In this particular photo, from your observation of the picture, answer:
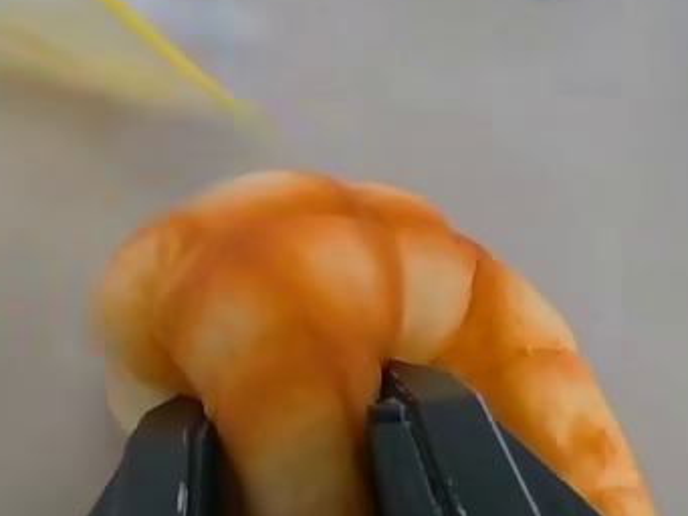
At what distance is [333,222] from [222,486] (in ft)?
0.114

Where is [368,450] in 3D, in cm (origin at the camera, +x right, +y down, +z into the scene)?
(0.2, 1.8, 7.3)

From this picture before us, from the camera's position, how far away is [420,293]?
0.325 ft

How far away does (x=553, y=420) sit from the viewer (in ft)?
0.331

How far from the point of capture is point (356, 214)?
100mm

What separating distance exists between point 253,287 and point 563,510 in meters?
0.035

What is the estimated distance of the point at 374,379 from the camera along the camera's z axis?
81 millimetres

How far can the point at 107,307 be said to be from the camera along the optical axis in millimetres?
90

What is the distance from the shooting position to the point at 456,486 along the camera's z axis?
6.5 centimetres

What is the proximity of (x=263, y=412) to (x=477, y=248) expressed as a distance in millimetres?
52

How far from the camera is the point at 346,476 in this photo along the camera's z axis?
0.235 feet

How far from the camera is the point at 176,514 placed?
62 mm

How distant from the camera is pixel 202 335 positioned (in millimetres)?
78

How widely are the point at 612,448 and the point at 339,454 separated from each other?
0.048 metres

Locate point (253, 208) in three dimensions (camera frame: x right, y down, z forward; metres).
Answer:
(-0.011, -0.006, 0.094)

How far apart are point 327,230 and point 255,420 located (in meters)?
0.027

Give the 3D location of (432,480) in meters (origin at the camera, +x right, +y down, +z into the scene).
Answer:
(0.007, 0.019, 0.067)
